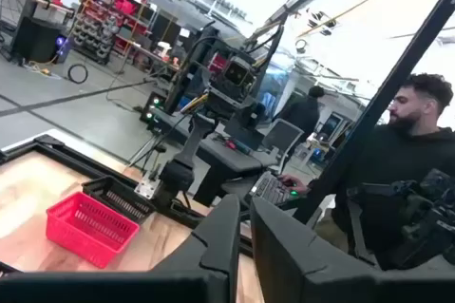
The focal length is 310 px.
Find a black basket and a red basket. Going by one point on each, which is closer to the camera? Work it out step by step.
Black basket: at (105, 189), depth ≈ 64.0 cm
Red basket: at (85, 237), depth ≈ 48.8 cm
Depths: 48.8 < 64.0
Answer: red basket
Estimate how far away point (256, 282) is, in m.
0.652
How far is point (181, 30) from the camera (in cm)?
323.6
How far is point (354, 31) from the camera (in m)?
3.280
